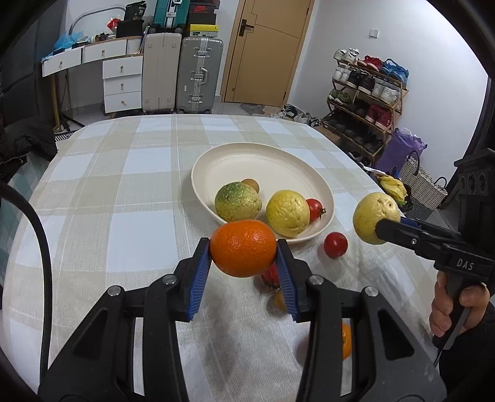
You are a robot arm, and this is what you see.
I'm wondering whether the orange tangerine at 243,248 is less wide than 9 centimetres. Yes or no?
yes
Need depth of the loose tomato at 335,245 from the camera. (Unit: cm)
around 19.2 centimetres
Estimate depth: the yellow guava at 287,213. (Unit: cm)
around 18.6 centimetres
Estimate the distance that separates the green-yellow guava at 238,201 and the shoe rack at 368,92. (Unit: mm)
around 1502 millimetres
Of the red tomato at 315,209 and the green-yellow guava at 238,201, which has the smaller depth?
the green-yellow guava
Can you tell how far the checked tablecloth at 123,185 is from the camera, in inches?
around 8.8 inches
